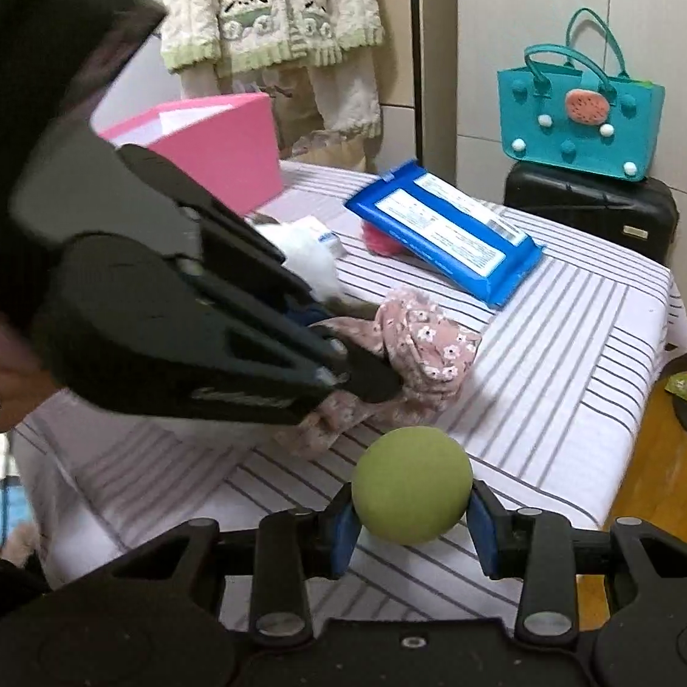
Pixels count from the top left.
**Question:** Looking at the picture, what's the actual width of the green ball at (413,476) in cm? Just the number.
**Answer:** 3.5

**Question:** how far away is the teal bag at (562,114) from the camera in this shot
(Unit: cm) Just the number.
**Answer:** 70.0

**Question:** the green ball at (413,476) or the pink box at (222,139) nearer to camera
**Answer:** green ball

